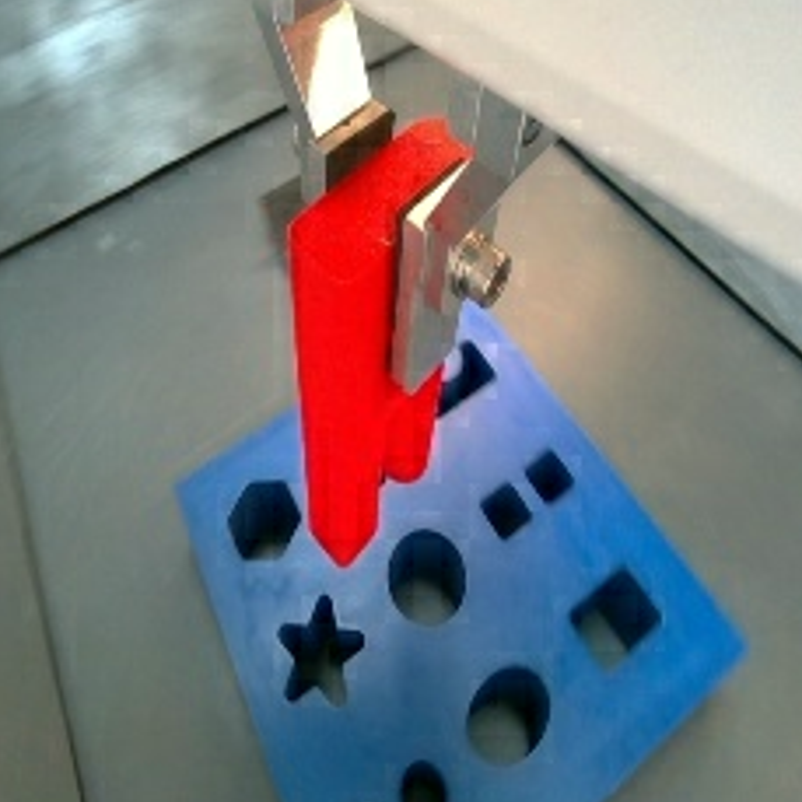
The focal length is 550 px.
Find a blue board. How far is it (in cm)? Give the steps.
Pixel: (513, 639)
Edge pixels: (263, 748), (616, 476)
Size in pixels = √((616 − 263)² + (748 − 476)²) = 446 px
True size ≈ 22.6 cm
Depth = focal length × true size ÷ size in pixels = 550 × 22.6 ÷ 446 = 27.9 cm
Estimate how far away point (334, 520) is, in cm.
17.3
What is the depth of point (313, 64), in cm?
11.8
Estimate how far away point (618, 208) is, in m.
0.494
